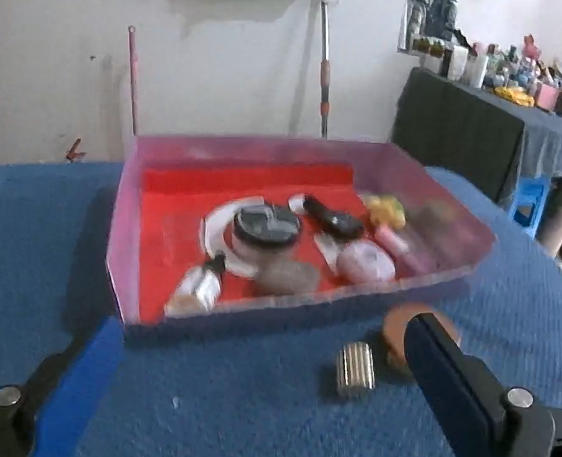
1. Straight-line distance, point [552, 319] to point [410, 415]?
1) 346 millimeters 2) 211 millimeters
2
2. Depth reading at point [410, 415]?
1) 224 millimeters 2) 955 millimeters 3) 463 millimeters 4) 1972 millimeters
1
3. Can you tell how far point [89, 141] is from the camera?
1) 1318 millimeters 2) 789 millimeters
1
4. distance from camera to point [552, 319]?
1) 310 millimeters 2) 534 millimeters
1
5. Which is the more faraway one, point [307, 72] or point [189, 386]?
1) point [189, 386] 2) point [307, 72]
2
